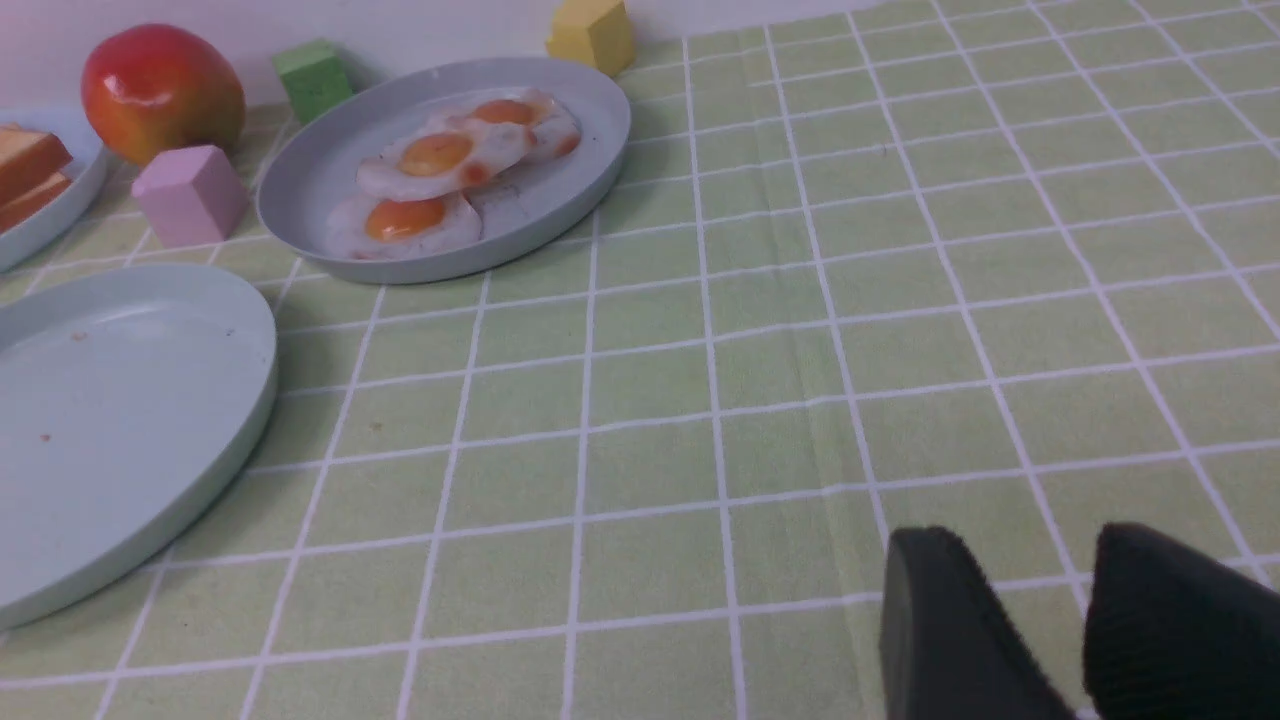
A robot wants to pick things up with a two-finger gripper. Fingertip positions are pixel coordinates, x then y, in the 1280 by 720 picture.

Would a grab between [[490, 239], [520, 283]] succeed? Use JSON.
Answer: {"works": true}

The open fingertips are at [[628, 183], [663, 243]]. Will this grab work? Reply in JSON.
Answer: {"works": false, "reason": "finger_hits_object"}

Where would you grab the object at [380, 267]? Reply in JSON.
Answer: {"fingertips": [[455, 239], [476, 306]]}

